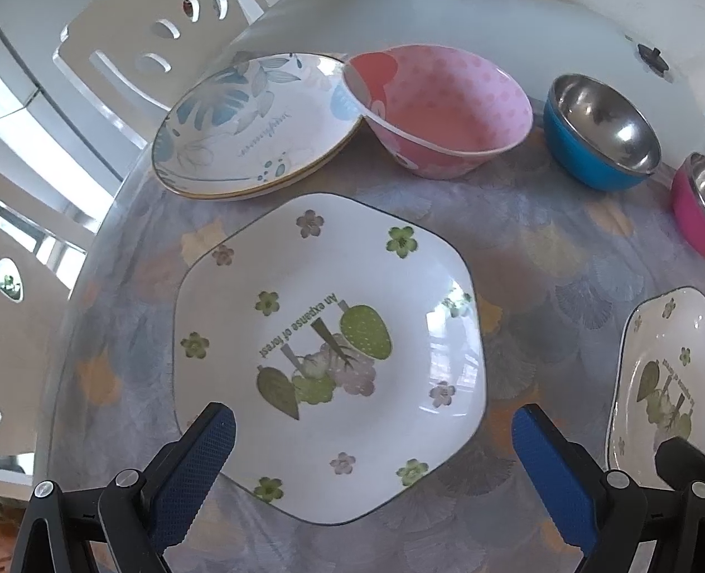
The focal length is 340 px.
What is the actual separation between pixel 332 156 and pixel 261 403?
0.590 ft

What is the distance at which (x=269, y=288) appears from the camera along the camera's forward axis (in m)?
0.228

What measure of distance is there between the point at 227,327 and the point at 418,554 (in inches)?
7.64

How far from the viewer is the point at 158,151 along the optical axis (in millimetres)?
259

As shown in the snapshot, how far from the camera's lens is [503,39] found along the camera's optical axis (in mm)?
339

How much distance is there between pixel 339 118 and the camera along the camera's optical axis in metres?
0.279

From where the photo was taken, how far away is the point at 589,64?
32.7 cm

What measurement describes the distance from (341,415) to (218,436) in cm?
11.5

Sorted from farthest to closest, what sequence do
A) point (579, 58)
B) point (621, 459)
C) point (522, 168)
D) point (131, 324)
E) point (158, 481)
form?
point (579, 58) → point (522, 168) → point (131, 324) → point (621, 459) → point (158, 481)

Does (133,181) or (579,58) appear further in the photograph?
(579,58)

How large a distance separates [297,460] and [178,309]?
118 millimetres

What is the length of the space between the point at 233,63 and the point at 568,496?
471 mm

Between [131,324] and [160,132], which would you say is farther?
[160,132]

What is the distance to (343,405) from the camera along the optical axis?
20.1cm

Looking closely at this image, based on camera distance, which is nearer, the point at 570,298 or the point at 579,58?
the point at 570,298

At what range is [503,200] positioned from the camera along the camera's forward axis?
0.245 metres

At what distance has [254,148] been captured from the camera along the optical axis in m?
0.276

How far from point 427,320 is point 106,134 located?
964mm

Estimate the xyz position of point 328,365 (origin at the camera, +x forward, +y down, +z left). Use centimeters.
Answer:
(21.0, 4.9, 1.5)

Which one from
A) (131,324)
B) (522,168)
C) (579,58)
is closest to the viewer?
(131,324)

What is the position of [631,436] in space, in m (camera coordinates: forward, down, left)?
(0.174, 0.108, -0.207)

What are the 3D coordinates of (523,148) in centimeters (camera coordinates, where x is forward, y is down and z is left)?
(26.5, -12.7, -15.2)

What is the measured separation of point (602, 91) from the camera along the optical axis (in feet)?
0.720
